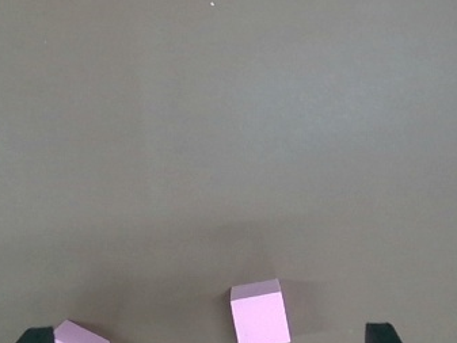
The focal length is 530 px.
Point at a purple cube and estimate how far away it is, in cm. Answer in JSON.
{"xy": [256, 303], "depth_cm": 60.6}
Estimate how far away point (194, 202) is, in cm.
66.9
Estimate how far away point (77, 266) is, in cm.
67.0
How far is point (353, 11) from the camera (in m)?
0.670
